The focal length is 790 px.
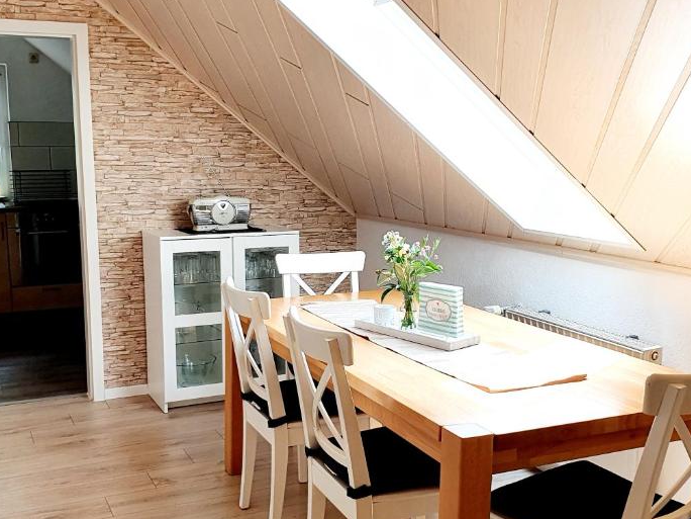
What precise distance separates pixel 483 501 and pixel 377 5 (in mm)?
2010

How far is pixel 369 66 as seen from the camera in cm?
316

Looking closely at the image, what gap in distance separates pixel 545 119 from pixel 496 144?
928 millimetres

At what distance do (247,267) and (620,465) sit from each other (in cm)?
213

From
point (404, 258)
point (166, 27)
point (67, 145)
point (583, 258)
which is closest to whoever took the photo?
point (404, 258)

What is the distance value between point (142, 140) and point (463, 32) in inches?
92.6

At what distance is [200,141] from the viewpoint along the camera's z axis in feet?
14.4

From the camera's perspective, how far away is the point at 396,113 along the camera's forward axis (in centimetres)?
320

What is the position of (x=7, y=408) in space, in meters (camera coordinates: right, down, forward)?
(-1.81, 0.79, 4.08)

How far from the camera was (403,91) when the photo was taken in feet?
10.6

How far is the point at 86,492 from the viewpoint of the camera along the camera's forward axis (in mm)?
3076

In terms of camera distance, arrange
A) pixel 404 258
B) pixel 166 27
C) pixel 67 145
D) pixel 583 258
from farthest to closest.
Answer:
pixel 67 145
pixel 166 27
pixel 583 258
pixel 404 258

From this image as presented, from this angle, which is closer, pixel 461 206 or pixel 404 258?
pixel 404 258

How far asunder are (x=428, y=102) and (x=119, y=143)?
178cm

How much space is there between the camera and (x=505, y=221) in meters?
3.46

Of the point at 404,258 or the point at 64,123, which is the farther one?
the point at 64,123

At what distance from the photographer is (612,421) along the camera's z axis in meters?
1.90

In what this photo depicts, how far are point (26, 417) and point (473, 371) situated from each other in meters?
2.67

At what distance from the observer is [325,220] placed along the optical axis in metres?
4.85

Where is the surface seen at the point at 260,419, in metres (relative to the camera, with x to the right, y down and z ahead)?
(-0.31, 0.58, 2.80)

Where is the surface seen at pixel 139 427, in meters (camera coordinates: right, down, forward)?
(-1.03, 0.84, 3.84)

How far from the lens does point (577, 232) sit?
10.6 feet
